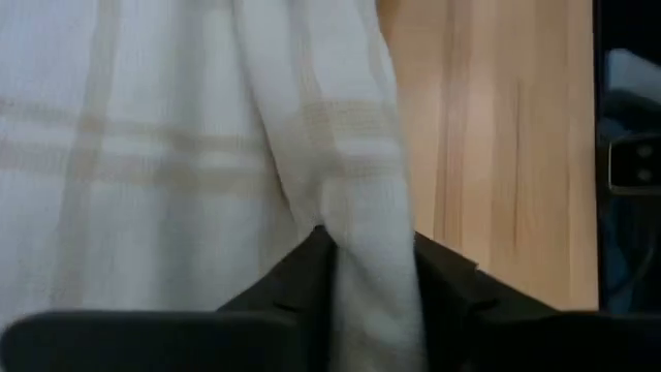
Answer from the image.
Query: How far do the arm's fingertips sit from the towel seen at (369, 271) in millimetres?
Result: 25 millimetres
